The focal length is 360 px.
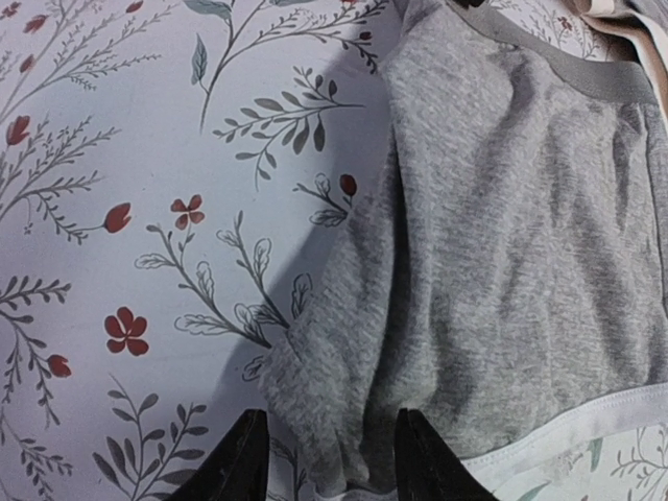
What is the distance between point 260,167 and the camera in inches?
4.69

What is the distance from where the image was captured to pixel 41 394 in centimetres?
9.0

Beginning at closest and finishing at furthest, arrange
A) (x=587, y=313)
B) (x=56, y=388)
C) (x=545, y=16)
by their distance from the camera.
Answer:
(x=56, y=388) → (x=587, y=313) → (x=545, y=16)

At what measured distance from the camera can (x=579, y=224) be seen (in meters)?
0.119

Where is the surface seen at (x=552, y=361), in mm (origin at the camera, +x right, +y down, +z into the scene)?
(80, 42, 108)

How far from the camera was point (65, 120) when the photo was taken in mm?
112

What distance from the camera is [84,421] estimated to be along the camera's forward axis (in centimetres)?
9.1

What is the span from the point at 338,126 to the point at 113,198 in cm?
8.6

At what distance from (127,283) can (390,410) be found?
0.300 ft

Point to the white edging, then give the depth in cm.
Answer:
[585,428], 10.2 cm

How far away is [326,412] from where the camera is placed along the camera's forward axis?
3.40 inches

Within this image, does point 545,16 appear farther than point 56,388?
Yes

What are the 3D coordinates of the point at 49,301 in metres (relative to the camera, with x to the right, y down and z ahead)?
(-0.100, 0.020, 0.098)

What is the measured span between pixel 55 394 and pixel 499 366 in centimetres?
14.9

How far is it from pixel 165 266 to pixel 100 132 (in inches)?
2.44

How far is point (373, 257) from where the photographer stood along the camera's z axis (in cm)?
9.7

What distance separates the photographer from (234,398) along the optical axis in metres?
0.102

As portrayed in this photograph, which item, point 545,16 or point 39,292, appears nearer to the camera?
point 39,292
